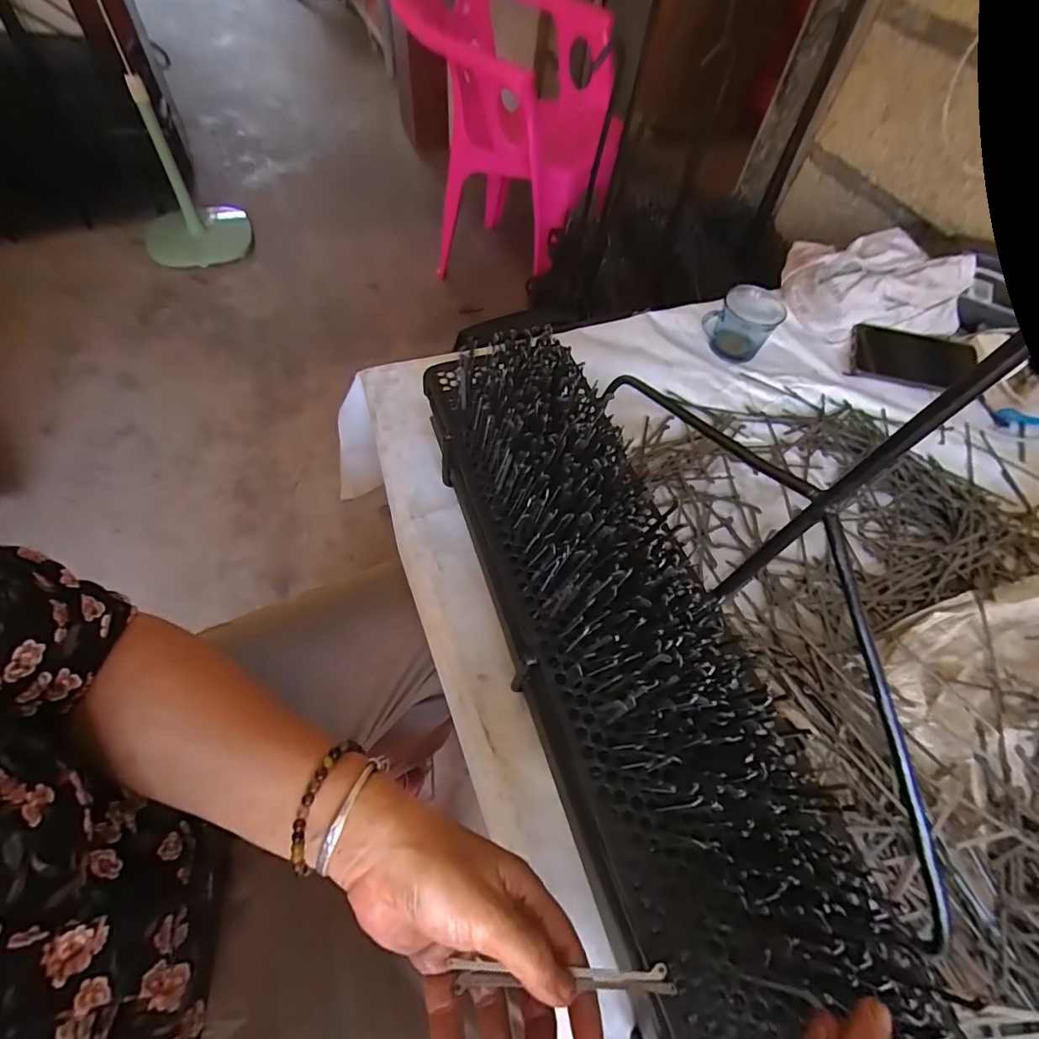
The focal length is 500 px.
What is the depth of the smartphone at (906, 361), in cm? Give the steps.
Edge pixels: (851, 348), (973, 369)
Physical size across the view ≈ 16.9 cm
Apparent size = √((973 − 851)² + (369 − 348)²) = 124 px
Depth = focal length × physical size ÷ apparent size = 500 × 16.9 ÷ 124 = 68.1 cm
